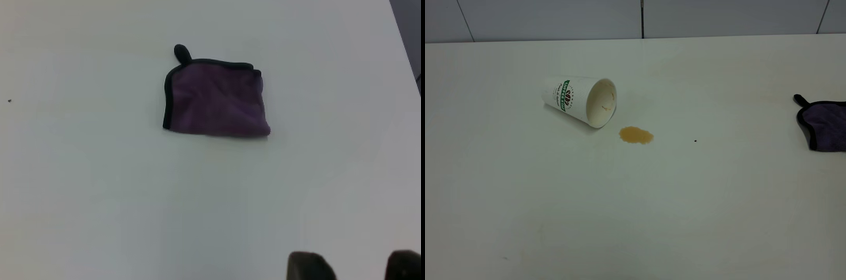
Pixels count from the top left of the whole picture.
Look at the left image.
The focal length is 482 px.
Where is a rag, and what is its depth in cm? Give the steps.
Pixel: (218, 102)
Opposite edges: (165, 87), (261, 96)
Size in pixels = sqrt((261 - 165)**2 + (96 - 87)**2) = 96 px
True size ~ 12.0 cm
Distance = focal length * true size / size in pixels = 482 * 12.0 / 96 = 60.2 cm
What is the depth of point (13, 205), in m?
0.51
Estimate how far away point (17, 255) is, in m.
0.48
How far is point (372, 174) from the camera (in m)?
0.56
